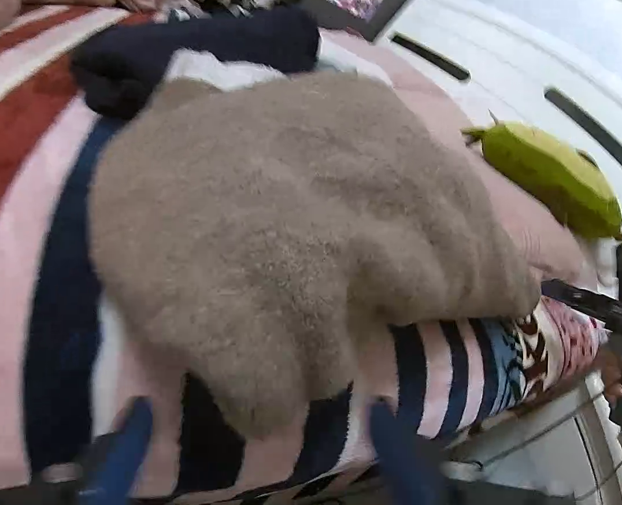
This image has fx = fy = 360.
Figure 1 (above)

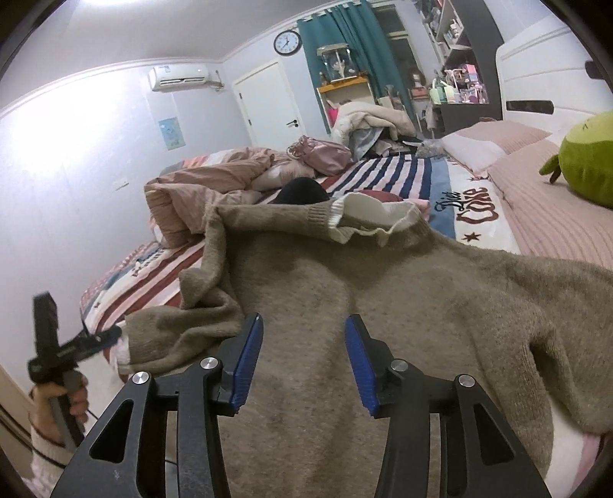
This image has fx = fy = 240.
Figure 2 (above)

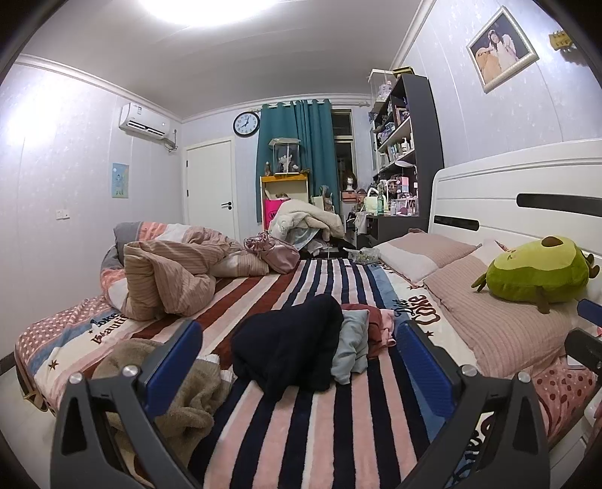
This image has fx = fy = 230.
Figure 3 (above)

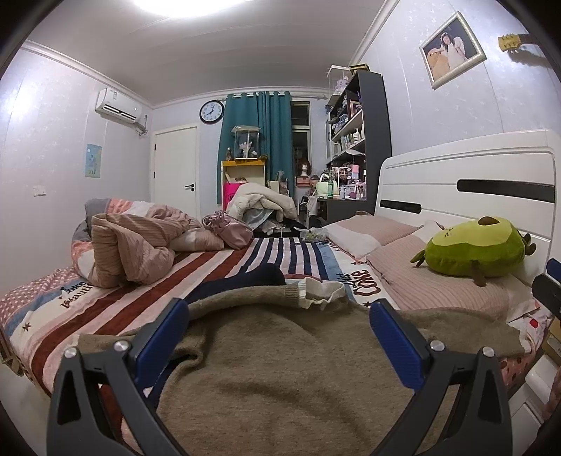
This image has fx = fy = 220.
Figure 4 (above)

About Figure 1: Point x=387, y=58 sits 114.3cm from the camera.
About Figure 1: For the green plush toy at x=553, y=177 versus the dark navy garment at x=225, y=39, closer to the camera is the dark navy garment.
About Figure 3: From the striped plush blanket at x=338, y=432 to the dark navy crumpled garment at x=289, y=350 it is 18.2cm.
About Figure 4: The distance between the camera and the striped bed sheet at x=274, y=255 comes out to 112.9cm.
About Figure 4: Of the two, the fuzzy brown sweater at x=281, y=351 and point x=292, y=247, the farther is point x=292, y=247.
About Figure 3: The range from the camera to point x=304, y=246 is 205.8cm.
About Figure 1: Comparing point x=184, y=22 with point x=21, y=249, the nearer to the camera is point x=21, y=249.
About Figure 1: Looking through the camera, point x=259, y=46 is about 29.5cm away.
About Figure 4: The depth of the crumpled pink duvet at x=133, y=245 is 62.3cm.
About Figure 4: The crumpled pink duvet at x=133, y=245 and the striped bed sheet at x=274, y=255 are 69.9cm apart.
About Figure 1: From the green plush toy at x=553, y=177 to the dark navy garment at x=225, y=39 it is 64.3cm.
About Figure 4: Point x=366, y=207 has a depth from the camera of 162.5cm.
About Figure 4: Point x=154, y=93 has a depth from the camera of 243.5cm.
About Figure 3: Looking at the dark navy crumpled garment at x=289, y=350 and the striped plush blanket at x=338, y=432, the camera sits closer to the striped plush blanket.
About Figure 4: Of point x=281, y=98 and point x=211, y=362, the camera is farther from point x=281, y=98.
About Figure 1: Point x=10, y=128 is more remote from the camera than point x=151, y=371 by 4.8cm.
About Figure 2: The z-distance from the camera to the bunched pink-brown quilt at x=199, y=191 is 75.2cm.
